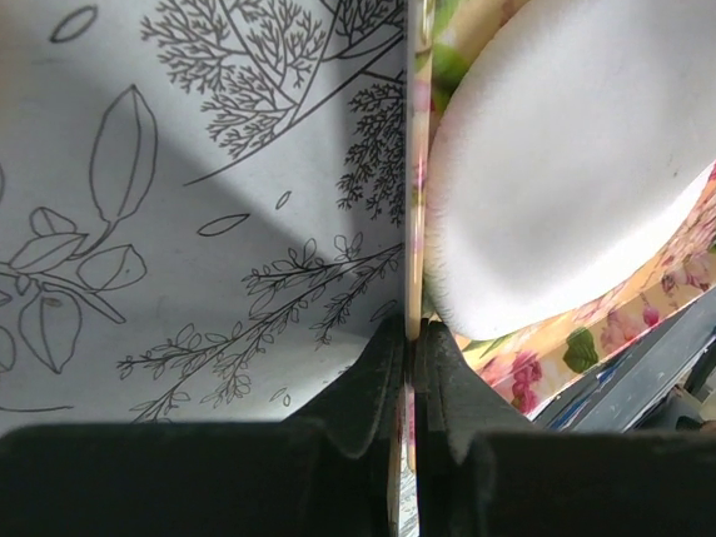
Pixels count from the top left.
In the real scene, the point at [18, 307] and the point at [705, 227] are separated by 0.265 m, point to point.
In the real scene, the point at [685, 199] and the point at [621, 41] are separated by 0.090 m, point to point.
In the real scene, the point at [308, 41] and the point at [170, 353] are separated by 0.063 m, point to point.
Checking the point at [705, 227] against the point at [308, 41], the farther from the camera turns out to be the point at [705, 227].
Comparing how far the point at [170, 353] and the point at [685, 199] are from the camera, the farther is the point at [685, 199].
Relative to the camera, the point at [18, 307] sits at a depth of 0.083 m.
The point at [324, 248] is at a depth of 0.113 m.
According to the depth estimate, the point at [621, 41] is 0.105 m from the camera.
